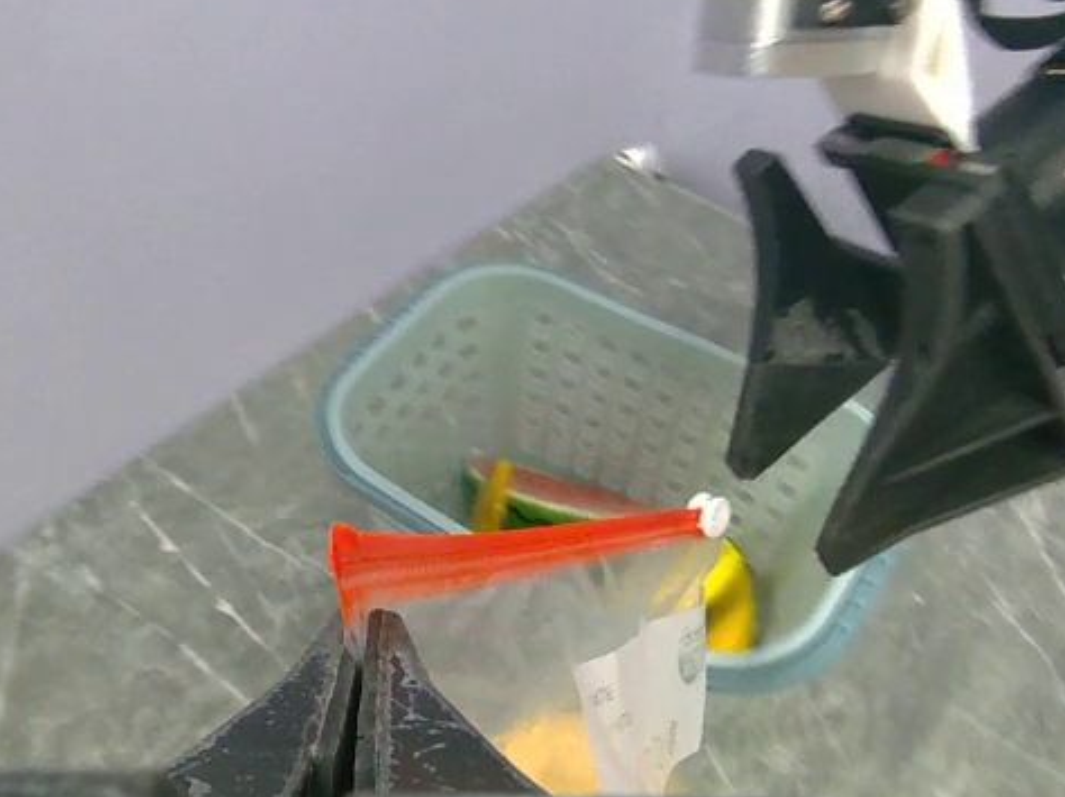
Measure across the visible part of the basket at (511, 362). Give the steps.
Real size ≈ 29.7 cm
Edges: (372, 337), (876, 594)
Size in the image = √((876 - 372)² + (594 - 337)²) = 566 px
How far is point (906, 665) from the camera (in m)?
0.560
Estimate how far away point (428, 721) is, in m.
0.095
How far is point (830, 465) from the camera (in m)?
0.490
